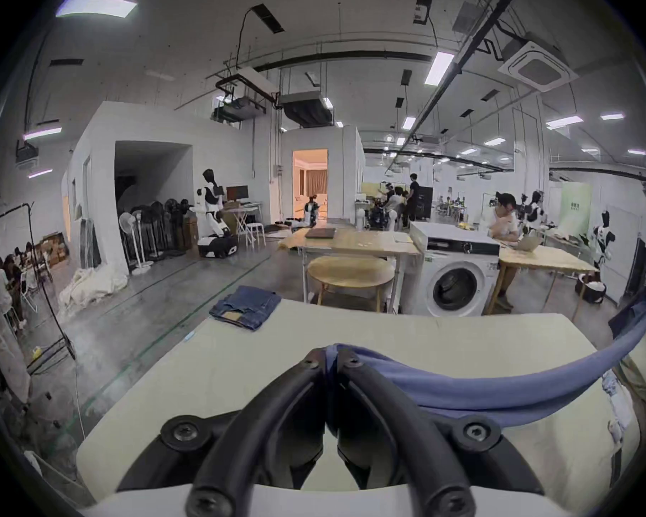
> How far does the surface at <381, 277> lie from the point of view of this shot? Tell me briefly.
The surface at <381, 277> has a depth from the camera of 1567mm.
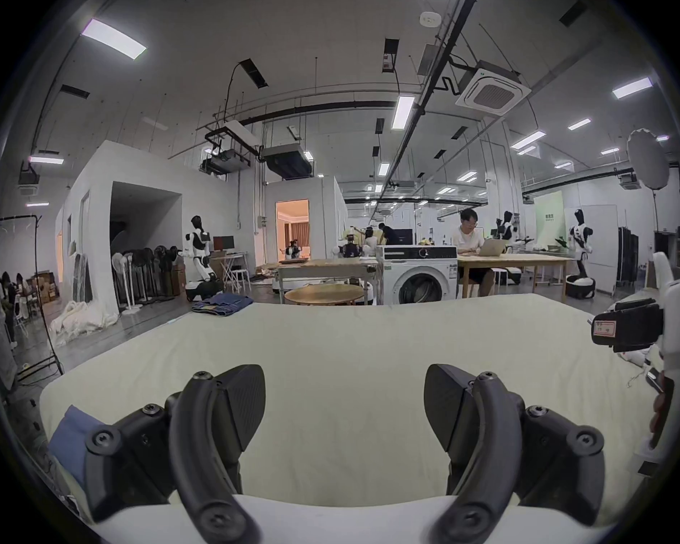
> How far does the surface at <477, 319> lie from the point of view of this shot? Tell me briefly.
The surface at <477, 319> has a depth from the camera of 693mm.
